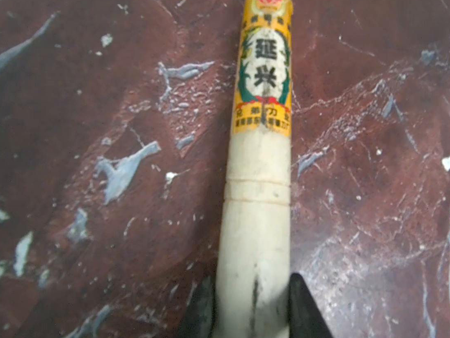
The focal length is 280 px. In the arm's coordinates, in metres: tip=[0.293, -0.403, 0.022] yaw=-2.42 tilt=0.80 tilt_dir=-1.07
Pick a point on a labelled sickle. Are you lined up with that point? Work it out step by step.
Labelled sickle: at (254, 208)
Going straight down, the gripper lands at: (250, 285)
Error right in the image: about -0.002 m
Error up in the image: about 0.023 m
Image right, in the arm's axes = (cos(yaw), sin(yaw)) = (cos(-2.42), sin(-2.42)) = (-0.751, -0.661)
Image up, in the arm's axes = (-sin(yaw), cos(yaw)) = (0.661, -0.751)
Move = error right * image right + error up * image up = -0.002 * (-0.751, -0.661) + 0.023 * (0.661, -0.751) = (0.017, -0.016) m
Goal = tip + move = (0.293, -0.403) + (0.017, -0.016) = (0.310, -0.419) m
Distance to move = sqrt(0.017^2 + (-0.016)^2) = 0.023 m
Lined up (within 0.02 m)? 0.023 >= 0.02, so no
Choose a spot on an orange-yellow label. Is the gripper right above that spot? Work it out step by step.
Orange-yellow label: at (262, 62)
Going straight down, the gripper lands at: (250, 285)
Error right in the image: about 0.002 m
Error up in the image: about 0.073 m
Image right, in the arm's axes = (cos(yaw), sin(yaw)) = (cos(-2.42), sin(-2.42)) = (-0.751, -0.661)
Image up, in the arm's axes = (-sin(yaw), cos(yaw)) = (0.661, -0.751)
Move = error right * image right + error up * image up = 0.002 * (-0.751, -0.661) + 0.073 * (0.661, -0.751) = (0.047, -0.056) m
Goal = tip + move = (0.293, -0.403) + (0.047, -0.056) = (0.340, -0.459) m
Distance to move = sqrt(0.047^2 + (-0.056)^2) = 0.073 m
Lined up (within 0.02 m)? 0.073 >= 0.02, so no
